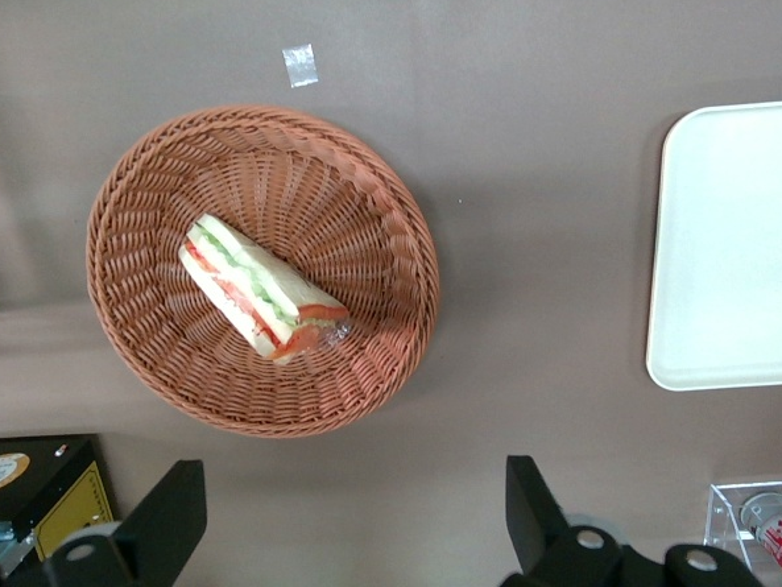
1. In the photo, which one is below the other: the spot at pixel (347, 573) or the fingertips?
the spot at pixel (347, 573)
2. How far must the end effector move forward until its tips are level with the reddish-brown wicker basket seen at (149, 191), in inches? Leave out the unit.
11.3
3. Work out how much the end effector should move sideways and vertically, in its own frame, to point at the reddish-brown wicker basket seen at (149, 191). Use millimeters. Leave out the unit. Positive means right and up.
(-190, 79)
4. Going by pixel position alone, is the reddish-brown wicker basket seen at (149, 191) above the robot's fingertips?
yes
